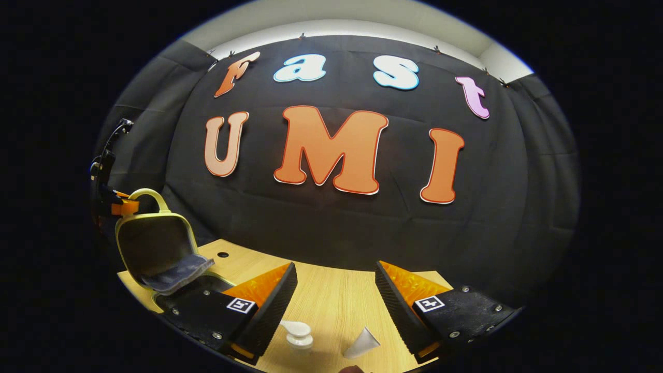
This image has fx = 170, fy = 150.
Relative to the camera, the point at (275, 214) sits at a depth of 611 mm.
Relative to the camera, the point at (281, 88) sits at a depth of 544 mm.
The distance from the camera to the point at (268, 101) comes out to 555 mm.
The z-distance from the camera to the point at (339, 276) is 589 mm.
